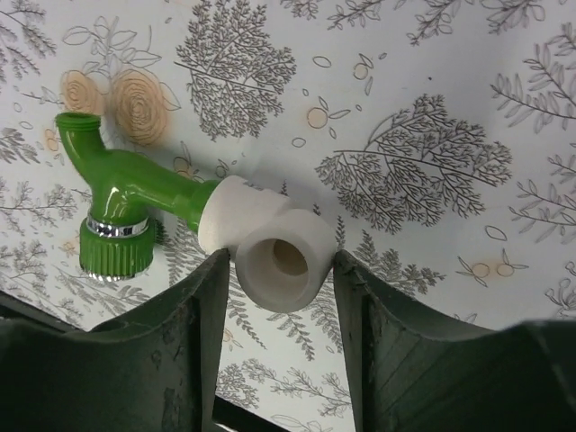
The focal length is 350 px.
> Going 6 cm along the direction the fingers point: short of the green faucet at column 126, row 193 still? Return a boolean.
false
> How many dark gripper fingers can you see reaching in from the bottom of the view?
Two dark gripper fingers are visible.
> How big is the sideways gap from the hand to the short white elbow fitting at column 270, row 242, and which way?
0.5 cm to the left
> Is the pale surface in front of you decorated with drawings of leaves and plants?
Yes, the surface is covered in leaf and plant drawings.
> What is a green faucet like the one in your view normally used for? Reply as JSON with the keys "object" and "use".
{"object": "green faucet", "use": "controlling the flow of water"}
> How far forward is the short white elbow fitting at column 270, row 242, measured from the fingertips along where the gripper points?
approximately 0.5 cm
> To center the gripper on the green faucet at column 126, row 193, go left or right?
left
